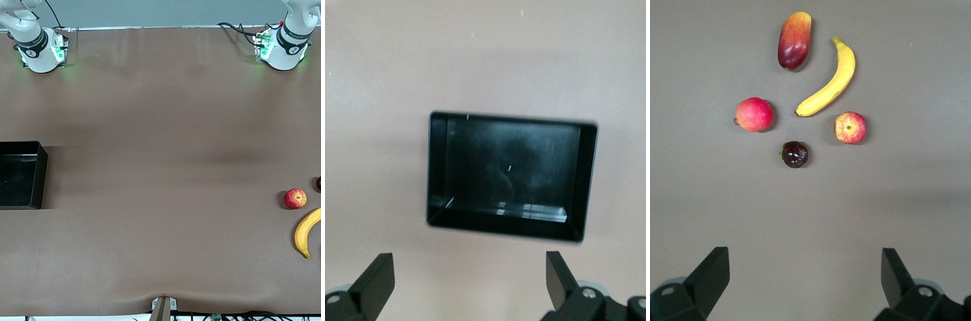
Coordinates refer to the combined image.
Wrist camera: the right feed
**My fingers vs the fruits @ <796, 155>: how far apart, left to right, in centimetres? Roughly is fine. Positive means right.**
-5

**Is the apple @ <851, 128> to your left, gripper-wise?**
No.

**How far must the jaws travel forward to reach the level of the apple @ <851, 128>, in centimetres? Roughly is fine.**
38

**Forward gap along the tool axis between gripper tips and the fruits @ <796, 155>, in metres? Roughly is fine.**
0.41

